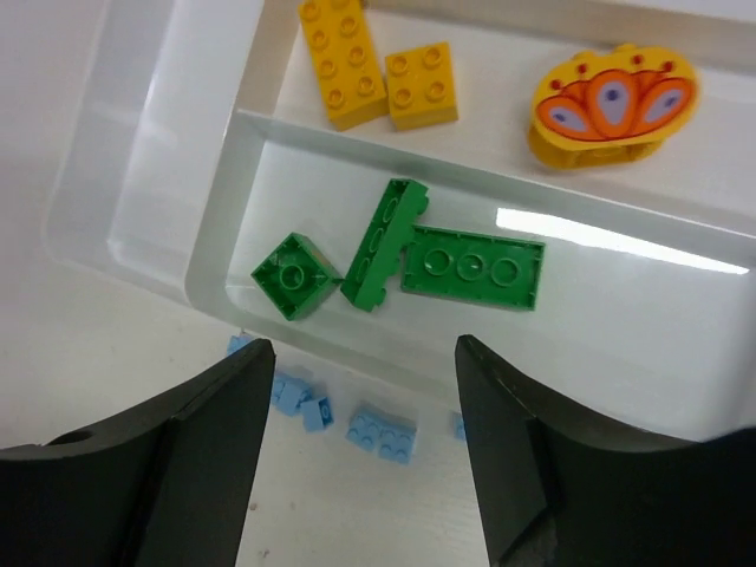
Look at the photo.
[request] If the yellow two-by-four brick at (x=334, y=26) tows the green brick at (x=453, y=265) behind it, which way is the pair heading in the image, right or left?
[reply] left
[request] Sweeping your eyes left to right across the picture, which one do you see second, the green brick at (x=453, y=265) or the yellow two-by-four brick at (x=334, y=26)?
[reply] the green brick
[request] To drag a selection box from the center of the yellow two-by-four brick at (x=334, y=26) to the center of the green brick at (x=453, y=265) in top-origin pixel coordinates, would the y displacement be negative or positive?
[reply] positive
